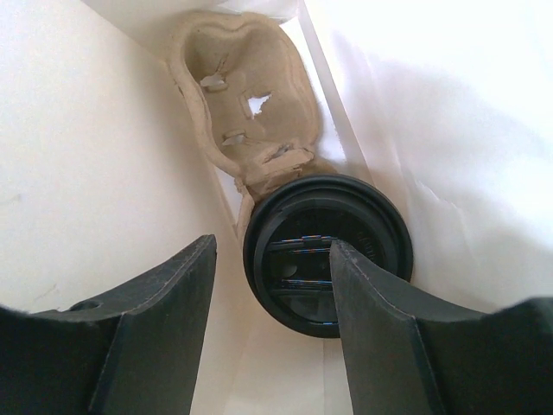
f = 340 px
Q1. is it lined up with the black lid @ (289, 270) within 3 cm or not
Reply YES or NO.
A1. NO

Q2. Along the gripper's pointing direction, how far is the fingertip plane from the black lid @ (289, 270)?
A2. 1.4 cm

